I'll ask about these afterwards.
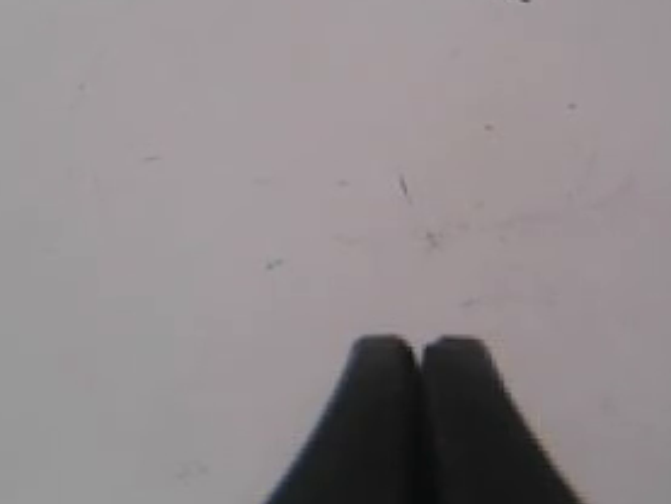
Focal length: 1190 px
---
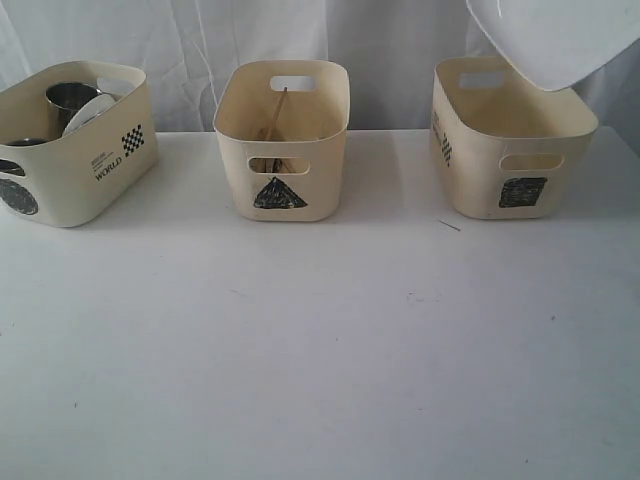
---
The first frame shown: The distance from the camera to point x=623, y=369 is 25 cm.
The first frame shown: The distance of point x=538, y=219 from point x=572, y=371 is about 4 cm.
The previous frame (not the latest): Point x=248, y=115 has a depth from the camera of 31 cm.
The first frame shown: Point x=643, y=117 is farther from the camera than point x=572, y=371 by 4 cm.
